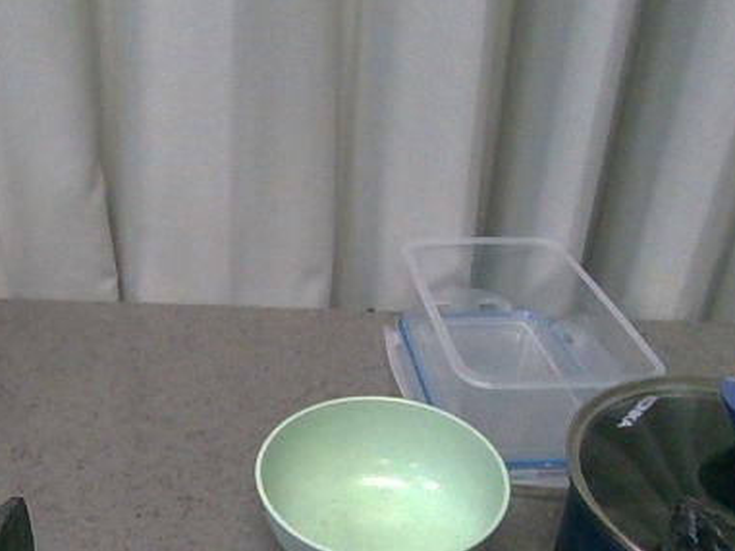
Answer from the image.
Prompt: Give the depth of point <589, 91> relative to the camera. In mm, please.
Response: 631

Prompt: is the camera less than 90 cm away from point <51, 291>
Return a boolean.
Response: true

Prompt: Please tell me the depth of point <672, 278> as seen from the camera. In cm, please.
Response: 70.7

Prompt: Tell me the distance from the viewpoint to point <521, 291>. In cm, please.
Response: 69.2

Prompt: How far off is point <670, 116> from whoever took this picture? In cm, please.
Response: 66.0

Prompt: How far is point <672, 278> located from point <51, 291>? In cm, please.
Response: 55.6

